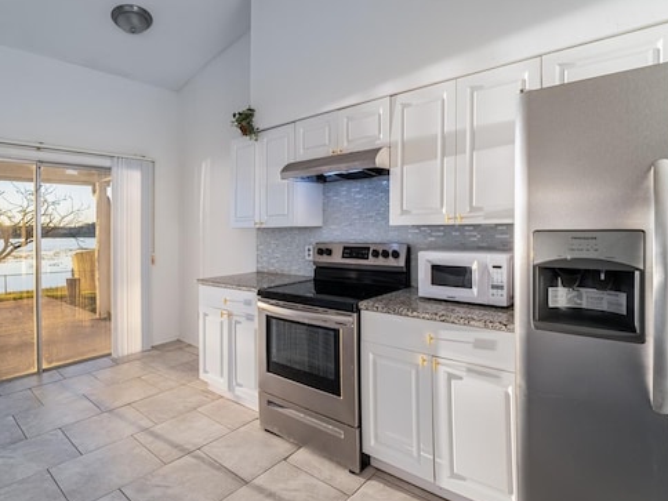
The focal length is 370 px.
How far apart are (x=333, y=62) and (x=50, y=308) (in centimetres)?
359

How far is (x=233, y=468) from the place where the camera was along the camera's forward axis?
2.16 metres

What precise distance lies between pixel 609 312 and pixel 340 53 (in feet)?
7.42

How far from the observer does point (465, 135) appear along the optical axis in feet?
6.82

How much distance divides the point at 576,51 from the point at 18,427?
405cm

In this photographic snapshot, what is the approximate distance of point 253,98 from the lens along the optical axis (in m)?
3.16

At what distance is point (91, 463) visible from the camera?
2162mm

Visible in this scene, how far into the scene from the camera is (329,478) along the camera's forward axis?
210 centimetres

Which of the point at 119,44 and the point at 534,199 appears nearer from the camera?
the point at 534,199

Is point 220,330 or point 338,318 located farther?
point 220,330

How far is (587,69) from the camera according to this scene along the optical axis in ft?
5.86

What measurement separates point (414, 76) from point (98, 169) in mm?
3415

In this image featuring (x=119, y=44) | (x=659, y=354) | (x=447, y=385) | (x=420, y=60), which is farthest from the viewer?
(x=119, y=44)

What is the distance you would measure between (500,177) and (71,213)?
4.01 meters

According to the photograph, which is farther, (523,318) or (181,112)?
(181,112)

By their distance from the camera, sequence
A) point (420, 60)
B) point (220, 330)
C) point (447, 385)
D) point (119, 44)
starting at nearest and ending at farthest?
point (447, 385), point (420, 60), point (220, 330), point (119, 44)

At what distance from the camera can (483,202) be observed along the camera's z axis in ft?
6.73

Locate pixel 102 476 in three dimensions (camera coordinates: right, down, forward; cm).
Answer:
(-130, 126, 204)

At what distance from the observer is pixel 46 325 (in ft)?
11.8

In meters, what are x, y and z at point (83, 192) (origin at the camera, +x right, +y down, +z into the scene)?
(-2.69, -0.62, 3.81)

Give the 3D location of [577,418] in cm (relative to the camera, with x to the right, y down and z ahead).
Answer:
(82, 57, 135)

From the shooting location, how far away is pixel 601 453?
132 cm

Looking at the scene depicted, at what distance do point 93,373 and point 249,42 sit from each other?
11.9ft
